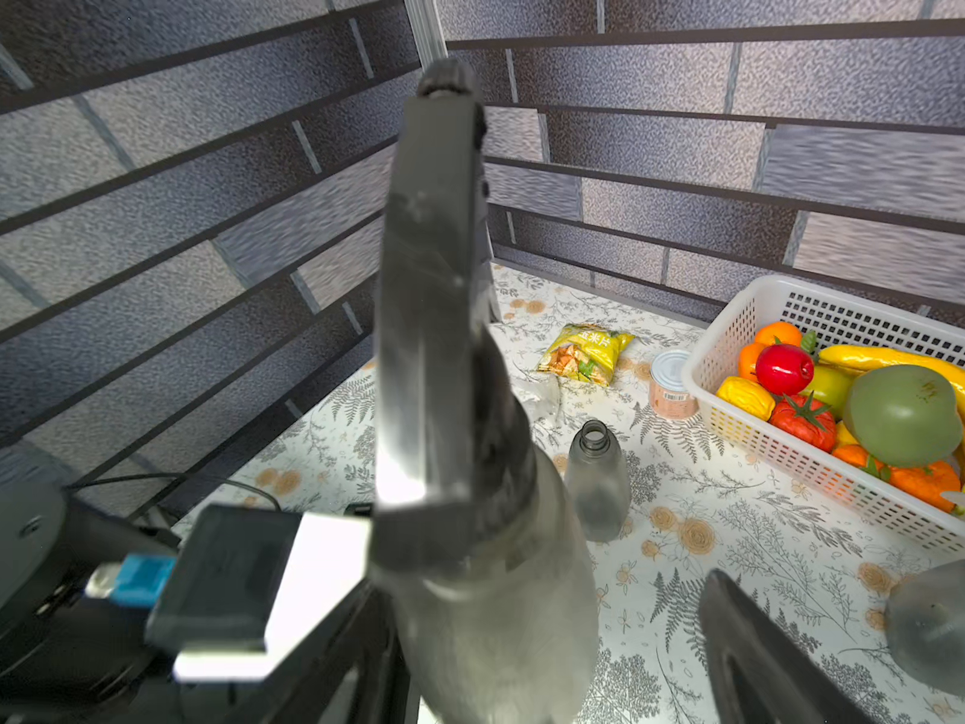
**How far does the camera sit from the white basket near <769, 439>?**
about 46.0 cm

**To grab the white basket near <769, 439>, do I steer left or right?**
right

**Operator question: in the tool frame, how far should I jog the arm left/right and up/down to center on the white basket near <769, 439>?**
right by 25.9 cm / down by 18.8 cm

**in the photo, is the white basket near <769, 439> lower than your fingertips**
no

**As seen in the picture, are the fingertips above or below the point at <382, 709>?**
above

